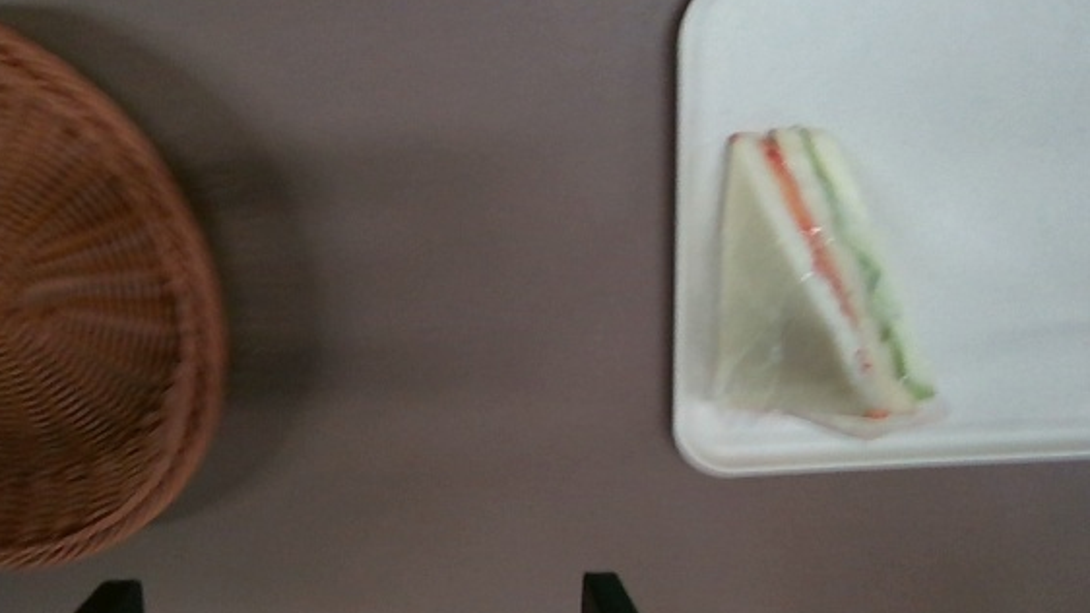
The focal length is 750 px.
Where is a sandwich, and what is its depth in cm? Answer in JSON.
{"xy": [813, 286], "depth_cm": 34.0}
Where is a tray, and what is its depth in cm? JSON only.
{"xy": [953, 45], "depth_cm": 35.7}
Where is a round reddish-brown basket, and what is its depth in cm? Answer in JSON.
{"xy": [2, 276], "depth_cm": 39.3}
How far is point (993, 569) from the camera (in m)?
0.46
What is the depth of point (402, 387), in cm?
42.8
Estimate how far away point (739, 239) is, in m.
0.38
